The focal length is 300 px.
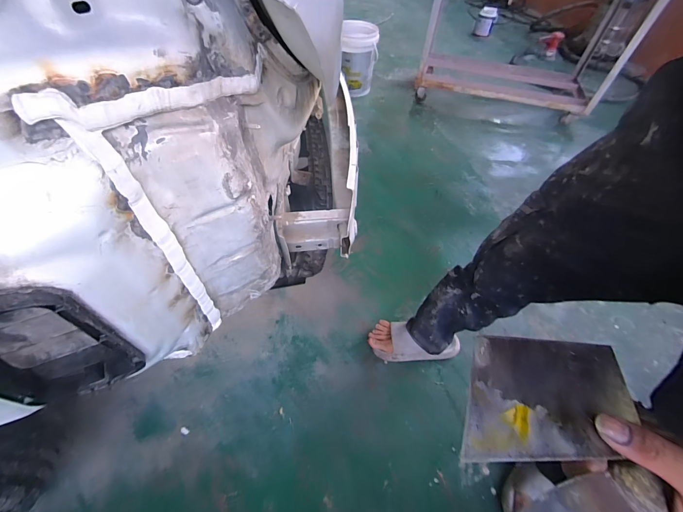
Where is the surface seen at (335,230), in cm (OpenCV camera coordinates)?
(-1.2, -5.0, 58.9)

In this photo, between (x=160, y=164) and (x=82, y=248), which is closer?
(x=82, y=248)

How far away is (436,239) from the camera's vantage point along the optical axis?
126.3 centimetres

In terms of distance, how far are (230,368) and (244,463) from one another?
0.251 metres

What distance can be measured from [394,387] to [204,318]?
0.667 meters

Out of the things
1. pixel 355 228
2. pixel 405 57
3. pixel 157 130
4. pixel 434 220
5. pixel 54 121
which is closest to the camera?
pixel 54 121

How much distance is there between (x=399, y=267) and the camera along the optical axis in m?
1.185

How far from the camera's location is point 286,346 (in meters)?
0.961

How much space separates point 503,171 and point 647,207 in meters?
1.271

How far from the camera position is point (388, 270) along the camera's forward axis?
1171 millimetres

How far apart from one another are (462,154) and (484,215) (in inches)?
17.81

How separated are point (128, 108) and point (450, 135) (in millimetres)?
1777

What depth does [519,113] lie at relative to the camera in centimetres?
190.0

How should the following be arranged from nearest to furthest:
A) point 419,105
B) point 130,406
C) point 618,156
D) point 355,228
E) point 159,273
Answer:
1. point 159,273
2. point 618,156
3. point 355,228
4. point 130,406
5. point 419,105

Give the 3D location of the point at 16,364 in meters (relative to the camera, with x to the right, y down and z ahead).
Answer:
(-0.315, 0.105, 0.294)

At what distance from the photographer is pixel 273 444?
855 mm

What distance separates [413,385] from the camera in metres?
0.907

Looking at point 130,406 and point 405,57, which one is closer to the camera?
point 130,406

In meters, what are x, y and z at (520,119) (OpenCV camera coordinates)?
(1.100, -0.843, 1.872)

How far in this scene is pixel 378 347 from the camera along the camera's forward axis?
3.022 ft

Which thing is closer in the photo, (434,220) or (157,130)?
(157,130)

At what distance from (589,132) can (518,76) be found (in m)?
0.589

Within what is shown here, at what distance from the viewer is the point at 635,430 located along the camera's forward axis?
0.197m
